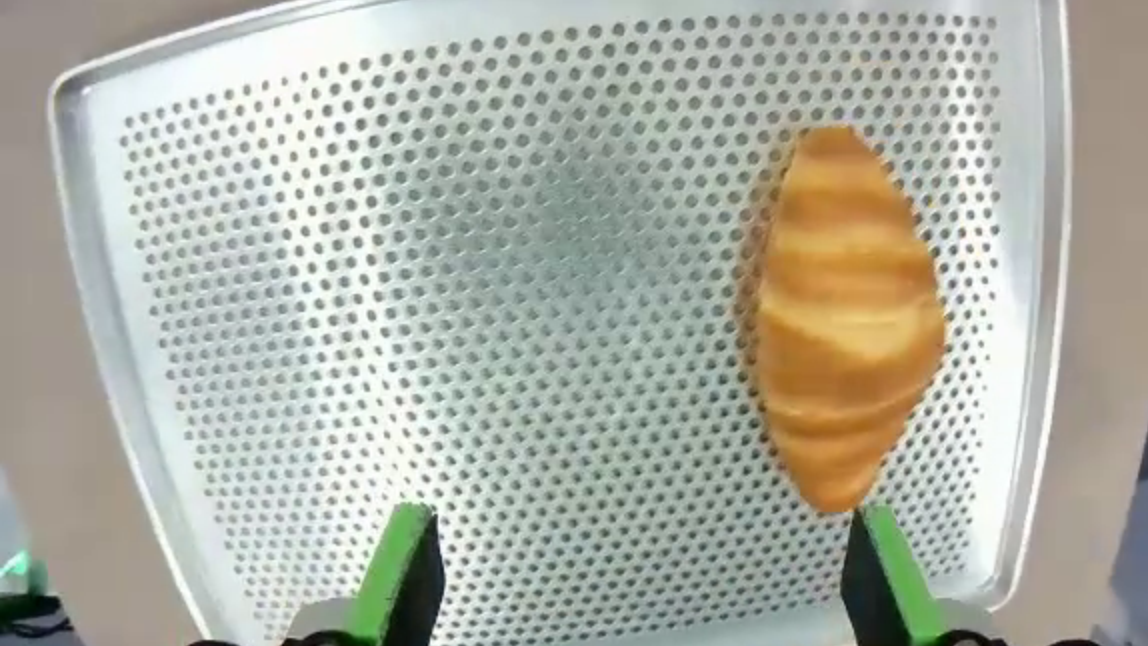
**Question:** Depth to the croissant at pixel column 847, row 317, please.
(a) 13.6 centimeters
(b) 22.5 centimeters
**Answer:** (b)

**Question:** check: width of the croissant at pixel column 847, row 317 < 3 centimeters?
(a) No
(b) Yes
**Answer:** (a)

